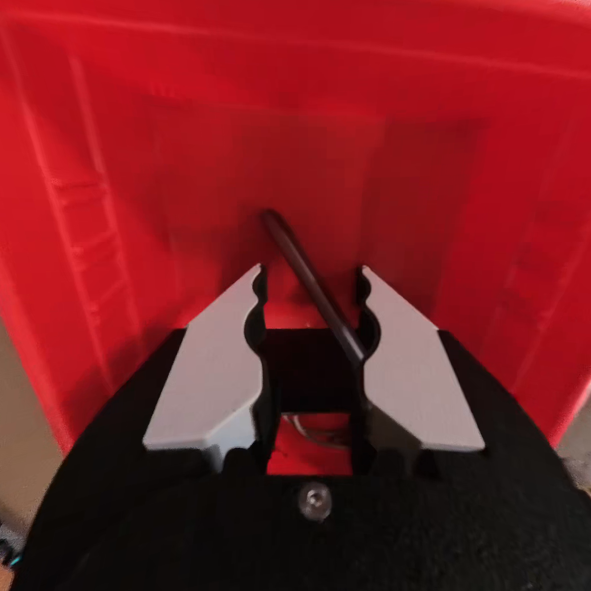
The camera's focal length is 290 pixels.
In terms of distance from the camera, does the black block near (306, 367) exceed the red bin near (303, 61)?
Yes
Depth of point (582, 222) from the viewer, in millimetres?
116 millimetres
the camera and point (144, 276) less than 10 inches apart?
Yes
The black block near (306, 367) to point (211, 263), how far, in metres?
0.091 metres
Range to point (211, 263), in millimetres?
192 millimetres
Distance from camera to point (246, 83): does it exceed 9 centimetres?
Yes
